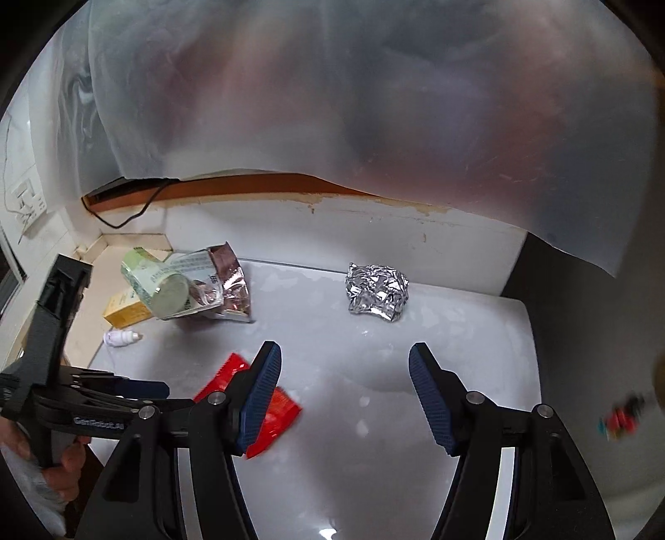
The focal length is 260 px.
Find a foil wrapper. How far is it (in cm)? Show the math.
Pixel: (377, 289)
Edge pixels: (345, 284), (407, 298)
Size in the image = √((407 - 345)² + (298 - 284)²) = 64 px
Real size ≈ 7.2 cm
Depth = focal length × real size / size in the image = 260 × 7.2 / 64 = 29.2 cm
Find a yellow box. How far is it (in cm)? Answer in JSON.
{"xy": [125, 310], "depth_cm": 28.1}
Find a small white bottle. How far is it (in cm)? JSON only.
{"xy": [128, 338], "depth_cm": 27.8}
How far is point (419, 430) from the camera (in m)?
0.207
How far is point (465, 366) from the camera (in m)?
0.246
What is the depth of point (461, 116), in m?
0.138
